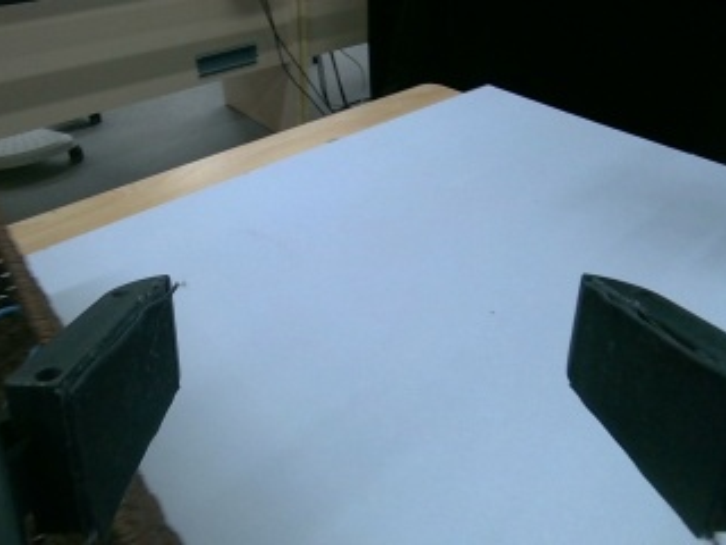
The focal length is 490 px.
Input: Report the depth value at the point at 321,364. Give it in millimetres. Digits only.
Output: 316
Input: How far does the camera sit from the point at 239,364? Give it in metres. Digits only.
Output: 0.312
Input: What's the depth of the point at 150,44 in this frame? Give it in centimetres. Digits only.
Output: 129.0
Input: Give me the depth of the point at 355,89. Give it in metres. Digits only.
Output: 1.946
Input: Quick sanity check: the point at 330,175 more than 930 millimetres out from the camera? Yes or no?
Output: No
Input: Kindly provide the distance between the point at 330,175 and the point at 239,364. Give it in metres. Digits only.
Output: 0.247
